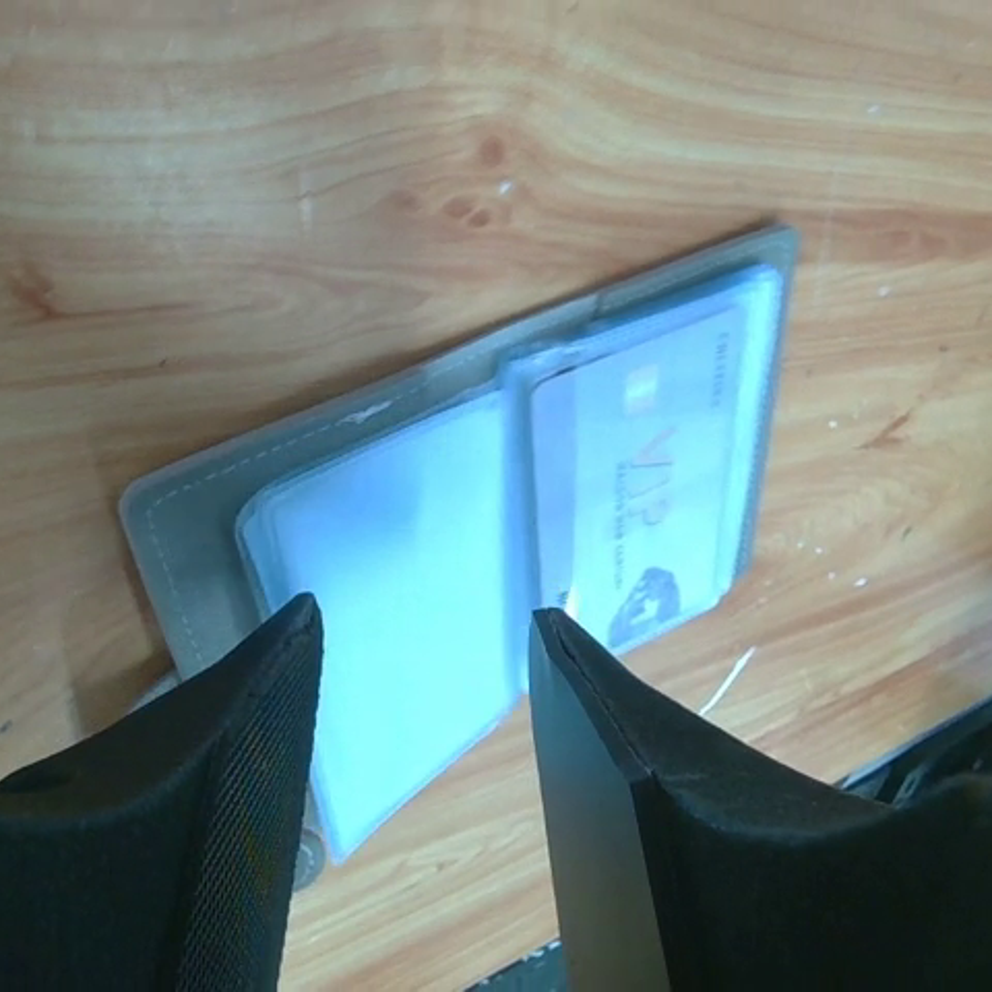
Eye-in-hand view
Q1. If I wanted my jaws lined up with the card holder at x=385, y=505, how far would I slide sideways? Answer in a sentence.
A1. Seen from the wrist camera, the card holder at x=385, y=505 is offset from the fingertips by 0.008 m to the left.

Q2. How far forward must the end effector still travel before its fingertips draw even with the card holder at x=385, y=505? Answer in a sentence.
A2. Only counting the approach direction, the card holder at x=385, y=505 is forward of the fingertip plane by 0.029 m.

